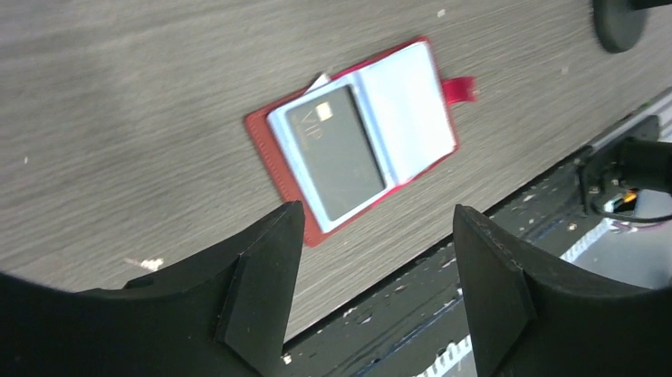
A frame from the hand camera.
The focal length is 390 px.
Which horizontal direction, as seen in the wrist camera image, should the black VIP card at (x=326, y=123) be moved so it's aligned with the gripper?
right

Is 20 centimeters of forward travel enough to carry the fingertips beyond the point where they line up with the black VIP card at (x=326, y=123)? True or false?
True.

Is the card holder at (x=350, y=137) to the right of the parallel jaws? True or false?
False.

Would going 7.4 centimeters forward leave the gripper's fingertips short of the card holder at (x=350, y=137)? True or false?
True.

